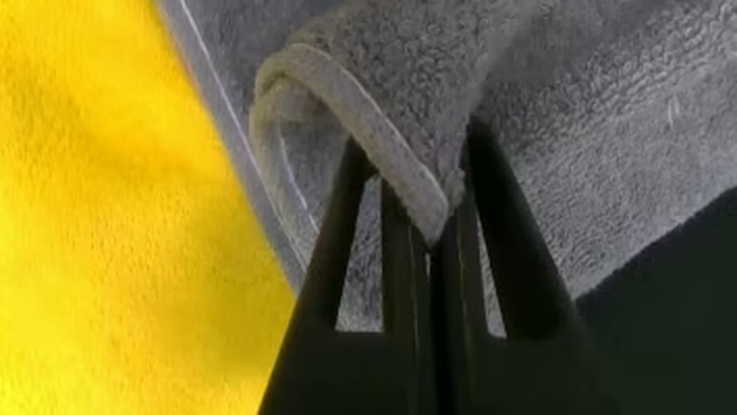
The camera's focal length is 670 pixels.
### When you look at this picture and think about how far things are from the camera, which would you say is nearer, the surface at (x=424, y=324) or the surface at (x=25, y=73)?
The surface at (x=424, y=324)

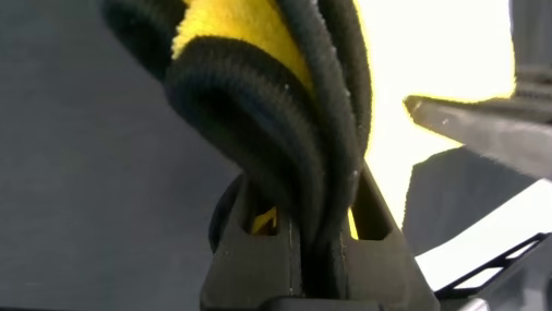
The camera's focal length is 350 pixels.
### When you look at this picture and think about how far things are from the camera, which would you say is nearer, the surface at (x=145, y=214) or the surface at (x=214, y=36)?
The surface at (x=214, y=36)

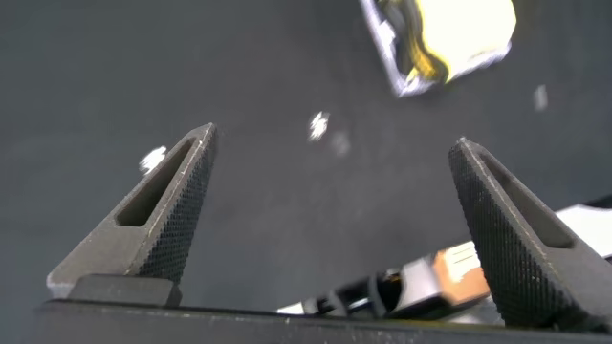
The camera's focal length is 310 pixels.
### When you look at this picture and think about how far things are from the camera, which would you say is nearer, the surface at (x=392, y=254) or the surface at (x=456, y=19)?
The surface at (x=456, y=19)

